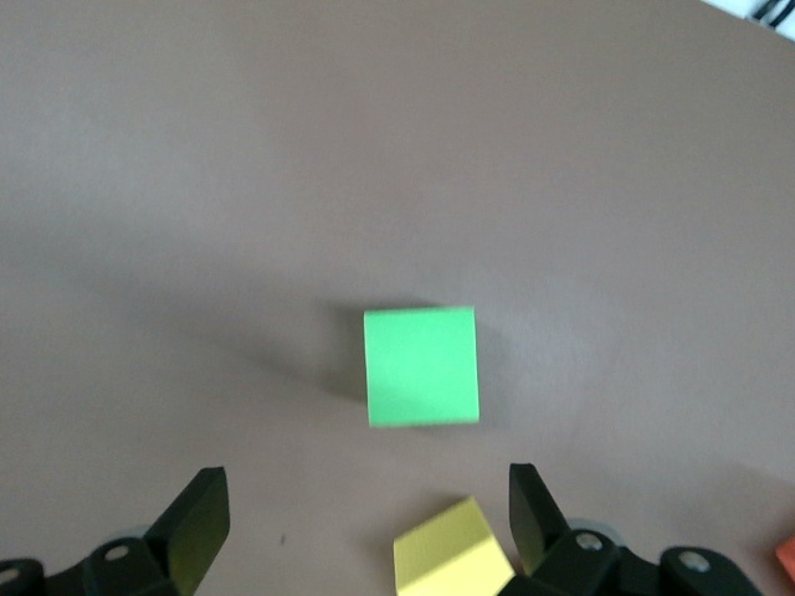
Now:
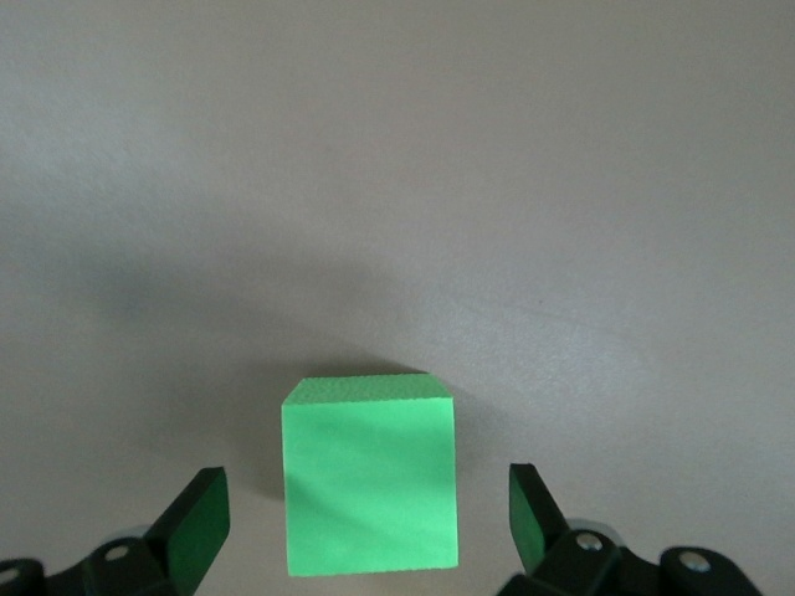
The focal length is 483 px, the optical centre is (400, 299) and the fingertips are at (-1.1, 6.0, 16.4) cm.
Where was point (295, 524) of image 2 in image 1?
[372, 393]
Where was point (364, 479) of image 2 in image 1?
[417, 363]
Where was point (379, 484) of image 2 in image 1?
[427, 367]
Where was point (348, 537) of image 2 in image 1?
[407, 400]
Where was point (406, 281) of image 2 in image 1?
[438, 244]
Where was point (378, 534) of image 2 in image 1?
[426, 399]
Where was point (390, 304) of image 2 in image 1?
[426, 261]
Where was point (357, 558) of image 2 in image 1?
[413, 414]
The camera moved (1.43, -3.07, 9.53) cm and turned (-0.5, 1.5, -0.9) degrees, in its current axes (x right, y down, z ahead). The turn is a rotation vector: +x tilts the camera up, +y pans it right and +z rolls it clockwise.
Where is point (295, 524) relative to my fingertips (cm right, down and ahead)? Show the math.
Match in image 1: (372, 393)
Lens distortion: small
Corrected for the turn = (372, 393) rotated by (0.5, -1.5, 0.9) degrees = (358, 388)
Parallax in y = 388 − 524 = -136 px
Pixels from centre = 388 − 299 = 89 px
Depth = (focal length × move down − pixels from centre × move ahead) ÷ parallax = (483 × (-3.07) − 89 × 9.53) ÷ (-136) = (-1482.81 − 848.17) ÷ (-136) = -2330.98 ÷ (-136) = 17.1 cm
Right of the camera = (x − centre x) × depth ÷ focal length = (295 − 400) × 17.1 ÷ 483 = -3.7 cm
Down from the camera = (y − centre y) × depth ÷ focal length = (524 − 299) × 17.1 ÷ 483 = 8.0 cm
Offset = (right, down, depth) − fingertips = (-3.7, 8.0, 17.1) − (-1.1, 6.0, 16.4) = (-2.6, 2.0, 0.7) cm
Between the fingers? no
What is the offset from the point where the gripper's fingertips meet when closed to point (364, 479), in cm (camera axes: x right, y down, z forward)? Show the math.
Match in image 1: (417, 363)
Lens distortion: small
Corrected for the turn = (417, 363) rotated by (0.5, -1.5, 0.9) degrees = (403, 359)
Parallax in y = 359 − 479 = -120 px
Pixels from centre = 359 − 299 = 60 px
Depth = (focal length × move down − pixels from centre × move ahead) ÷ parallax = (483 × (-3.07) − 60 × 9.53) ÷ (-120) = (-1482.81 − 571.8) ÷ (-120) = -2054.61 ÷ (-120) = 17.1 cm
Right of the camera = (x − centre x) × depth ÷ focal length = (364 − 400) × 17.1 ÷ 483 = -1.3 cm
Down from the camera = (y − centre y) × depth ÷ focal length = (479 − 299) × 17.1 ÷ 483 = 6.4 cm
Offset = (right, down, depth) − fingertips = (-1.3, 6.4, 17.1) − (-1.1, 6.0, 16.4) = (-0.2, 0.4, 0.7) cm
Between the fingers? maybe
